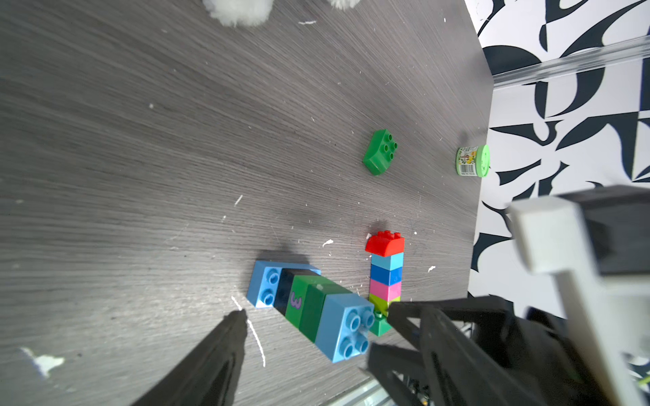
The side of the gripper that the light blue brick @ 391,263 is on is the right.
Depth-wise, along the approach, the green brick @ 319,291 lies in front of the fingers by 5.2 centimetres.
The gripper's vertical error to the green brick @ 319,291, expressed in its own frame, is 4.0 centimetres down.
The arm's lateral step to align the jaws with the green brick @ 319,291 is 0.8 centimetres to the left.
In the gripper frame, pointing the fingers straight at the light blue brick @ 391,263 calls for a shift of 7.9 centimetres to the right and 11.9 centimetres down.
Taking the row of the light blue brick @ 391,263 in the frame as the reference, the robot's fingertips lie below it.
